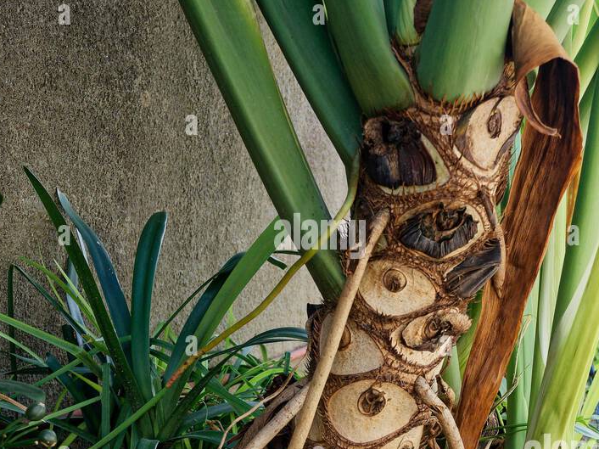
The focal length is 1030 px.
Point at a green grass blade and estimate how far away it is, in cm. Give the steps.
Pixel: (92, 296)
Endpoints: (26, 166), (139, 405)
Span in pixels = √((139 − 26)² + (405 − 166)²) = 264 px
Physical span ≈ 28.1 cm
Distance from the camera = focal length × physical span / span in pixels = 1030 × 28.1 / 264 = 109.6 cm
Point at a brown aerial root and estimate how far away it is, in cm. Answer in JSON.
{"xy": [298, 433], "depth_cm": 89.2}
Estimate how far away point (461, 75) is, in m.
0.84
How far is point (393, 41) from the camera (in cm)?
88.3
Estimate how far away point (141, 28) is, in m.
1.49
